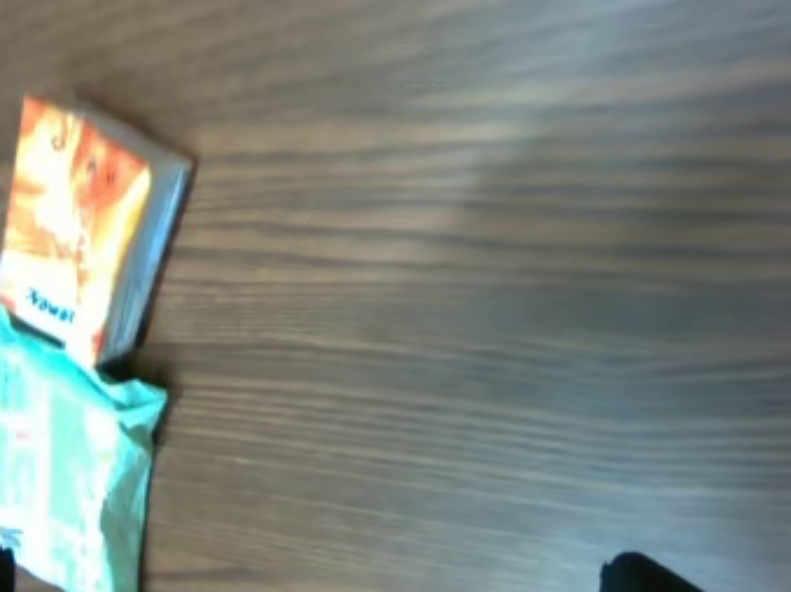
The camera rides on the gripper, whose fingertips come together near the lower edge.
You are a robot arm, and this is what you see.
- Estimate how much forward motion is left before the fingertips come level with the teal packet. (Unit: centimeters)
- roughly 15.3cm
- Tell me which way, left or right, the TCP should go for the teal packet.
- left
